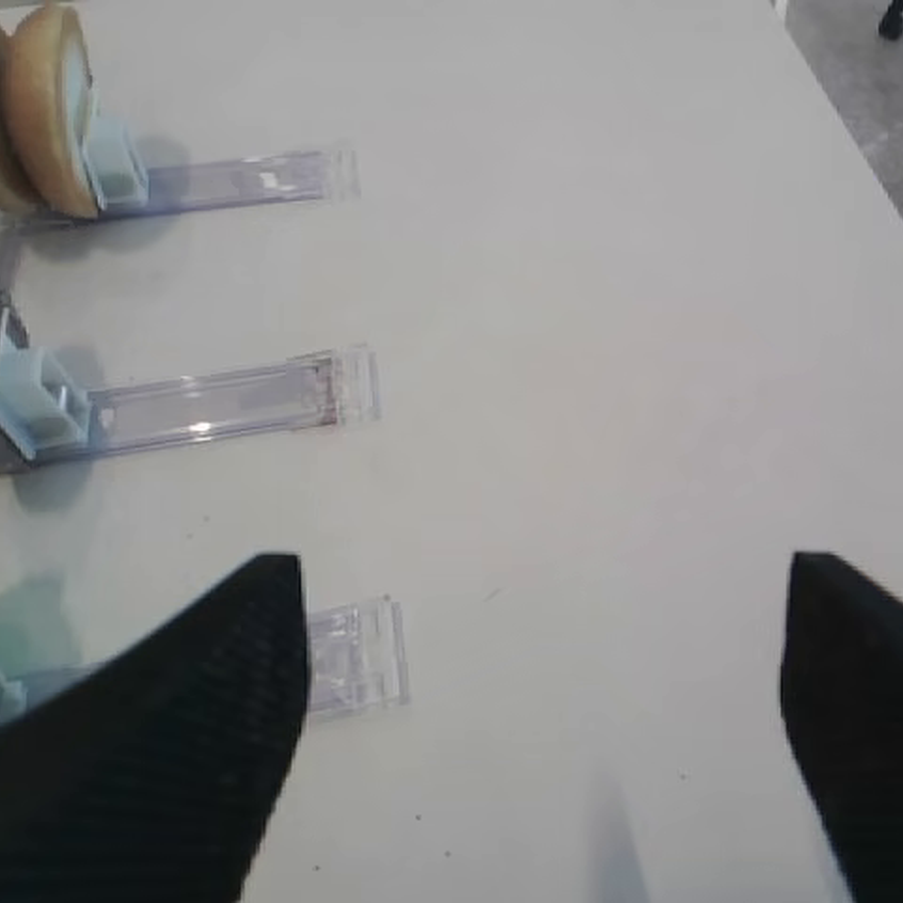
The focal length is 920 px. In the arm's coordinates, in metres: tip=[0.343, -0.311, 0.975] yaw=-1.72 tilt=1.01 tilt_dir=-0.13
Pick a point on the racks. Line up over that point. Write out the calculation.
Racks: pixel (224, 399)
Going straight down, the gripper lands at: (552, 894)
Error right in the picture ≈ -0.141 m
Error up in the picture ≈ 0.192 m
Picture right, in the arm's axes = (cos(yaw), sin(yaw)) = (cos(-1.72), sin(-1.72)) = (-0.149, -0.989)
Picture up, in the arm's axes = (-sin(yaw), cos(yaw)) = (0.989, -0.149)
Move = error right × picture right + error up × picture up = -0.141 × (-0.149, -0.989) + 0.192 × (0.989, -0.149) = (0.211, 0.111) m
New position = tip + move = (0.343, -0.311) + (0.211, 0.111) = (0.554, -0.200) m
Length of the move = √(0.211² + 0.111²) = 0.238 m
Lined up before moving (within 0.02 m)? 0.238 ≥ 0.02, so no
